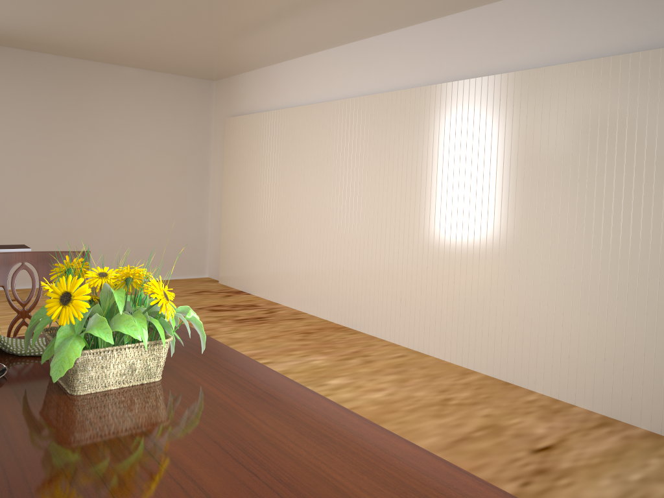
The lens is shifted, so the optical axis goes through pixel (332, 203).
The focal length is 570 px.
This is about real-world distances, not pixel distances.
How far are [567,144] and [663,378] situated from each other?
52.2 inches

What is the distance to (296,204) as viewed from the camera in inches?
217

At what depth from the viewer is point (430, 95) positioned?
13.7 ft

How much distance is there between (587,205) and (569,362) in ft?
2.96

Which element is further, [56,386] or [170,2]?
[170,2]

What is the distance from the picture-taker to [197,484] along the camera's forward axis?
0.74m

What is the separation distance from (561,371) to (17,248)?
2.99 metres

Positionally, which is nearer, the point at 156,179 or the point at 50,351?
the point at 50,351

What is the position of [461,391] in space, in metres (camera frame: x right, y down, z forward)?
(0.76, 1.11, 3.39)

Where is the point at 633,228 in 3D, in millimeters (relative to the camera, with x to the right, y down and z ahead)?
(1579, 133, 3006)

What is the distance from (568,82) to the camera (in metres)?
3.31

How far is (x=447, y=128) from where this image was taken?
4.03m

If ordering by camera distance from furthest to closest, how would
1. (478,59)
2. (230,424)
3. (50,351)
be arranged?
(478,59)
(50,351)
(230,424)

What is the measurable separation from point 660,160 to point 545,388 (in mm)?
1454

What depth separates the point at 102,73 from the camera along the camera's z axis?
634 centimetres

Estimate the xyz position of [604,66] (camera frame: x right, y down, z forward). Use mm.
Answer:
(1496, -750, 3145)

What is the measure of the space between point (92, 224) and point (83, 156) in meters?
0.75

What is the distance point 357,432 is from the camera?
3.03 feet

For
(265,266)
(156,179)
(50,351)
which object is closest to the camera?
(50,351)

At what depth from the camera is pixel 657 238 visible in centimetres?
291

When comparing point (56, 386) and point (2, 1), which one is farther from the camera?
point (2, 1)

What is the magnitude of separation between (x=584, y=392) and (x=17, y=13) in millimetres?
4891

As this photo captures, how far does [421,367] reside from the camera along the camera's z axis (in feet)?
12.5
